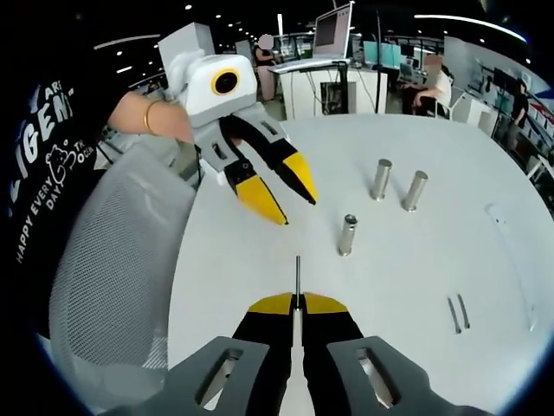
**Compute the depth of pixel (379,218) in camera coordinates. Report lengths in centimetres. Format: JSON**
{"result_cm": 23.8}

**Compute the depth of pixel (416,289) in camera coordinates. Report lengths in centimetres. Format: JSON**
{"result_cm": 16.3}

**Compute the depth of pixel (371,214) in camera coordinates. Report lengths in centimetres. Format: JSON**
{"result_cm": 24.5}

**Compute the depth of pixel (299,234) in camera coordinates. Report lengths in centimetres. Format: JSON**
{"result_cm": 24.0}

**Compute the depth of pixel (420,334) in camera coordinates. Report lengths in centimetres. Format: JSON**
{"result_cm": 12.7}

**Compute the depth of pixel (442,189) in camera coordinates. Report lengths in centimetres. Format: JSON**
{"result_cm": 25.4}

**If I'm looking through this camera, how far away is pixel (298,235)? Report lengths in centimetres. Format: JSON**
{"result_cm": 24.0}

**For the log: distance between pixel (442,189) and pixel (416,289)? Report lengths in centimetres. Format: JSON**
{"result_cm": 21.3}

